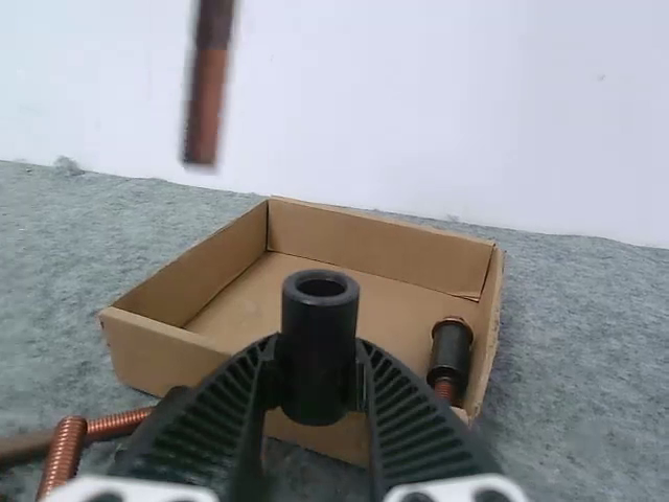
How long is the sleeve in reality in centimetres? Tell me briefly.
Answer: The length of the sleeve is about 3.8 cm.
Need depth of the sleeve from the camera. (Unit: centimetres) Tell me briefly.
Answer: In this image, the depth of the sleeve is roughly 10.7 cm.
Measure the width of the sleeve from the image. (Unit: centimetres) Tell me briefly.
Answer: A gripper closing on the sleeve needs an opening of about 1.9 cm.
